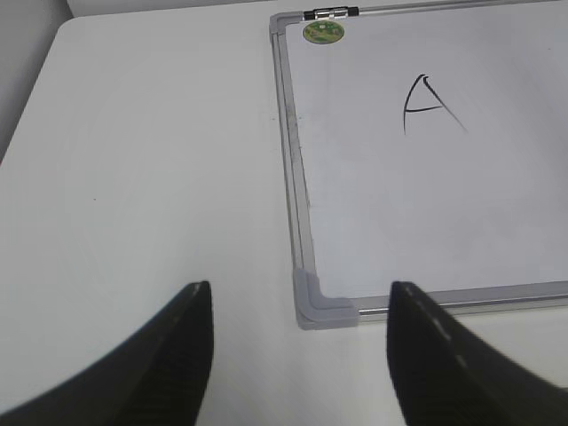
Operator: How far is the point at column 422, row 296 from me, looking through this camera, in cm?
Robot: 10.9
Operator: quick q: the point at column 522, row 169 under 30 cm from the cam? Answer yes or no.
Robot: no
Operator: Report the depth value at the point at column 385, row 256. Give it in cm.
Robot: 37.9
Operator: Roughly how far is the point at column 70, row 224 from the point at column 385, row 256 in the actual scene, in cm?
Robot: 29.6
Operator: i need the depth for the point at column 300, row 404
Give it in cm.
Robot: 31.5
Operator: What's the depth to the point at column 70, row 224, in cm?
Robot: 42.0
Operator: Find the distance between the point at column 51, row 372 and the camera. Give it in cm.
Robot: 33.6
